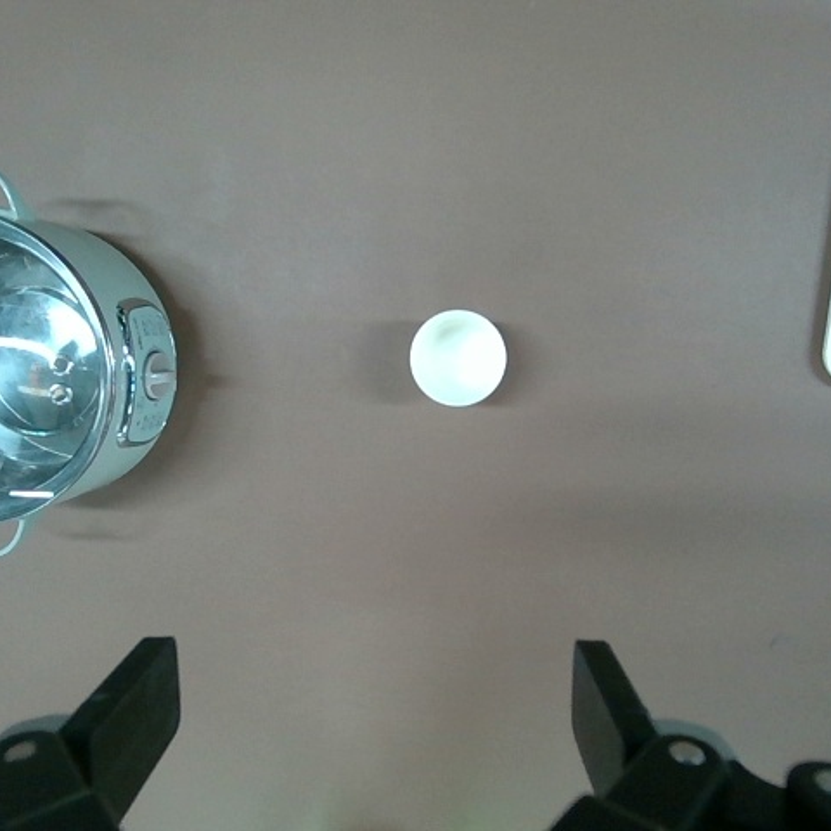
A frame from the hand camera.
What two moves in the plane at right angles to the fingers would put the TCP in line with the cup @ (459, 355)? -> The end effector points straight at the cup @ (459, 355) after shifting 44mm to the right and 83mm up.
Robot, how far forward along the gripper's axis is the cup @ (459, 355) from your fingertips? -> Counting only the direction the gripper points, the cup @ (459, 355) is ahead of the jaw tips by 390mm.
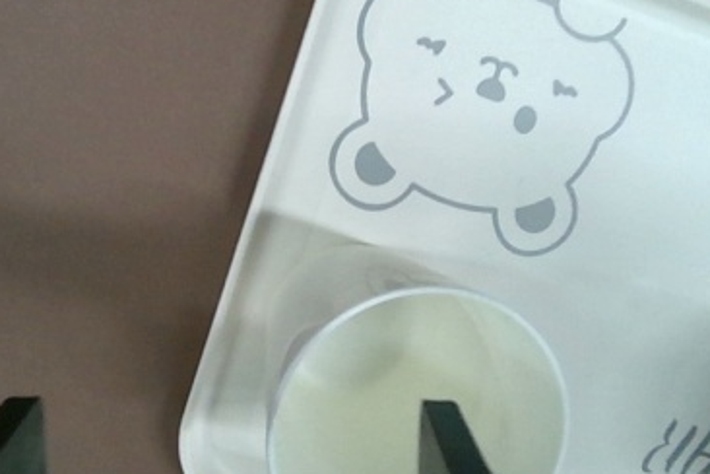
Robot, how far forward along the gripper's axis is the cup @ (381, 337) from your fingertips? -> Counting only the direction the gripper points, the cup @ (381, 337) is ahead of the jaw tips by 97mm.
